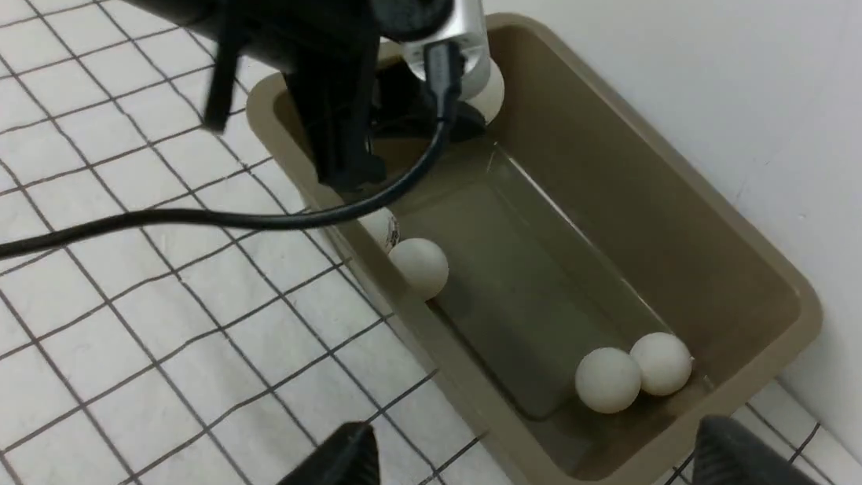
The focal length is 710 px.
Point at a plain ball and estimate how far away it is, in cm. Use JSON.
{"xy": [610, 377], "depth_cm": 42.3}
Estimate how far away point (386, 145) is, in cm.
48.9
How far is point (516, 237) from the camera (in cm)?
51.0
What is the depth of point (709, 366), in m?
0.478
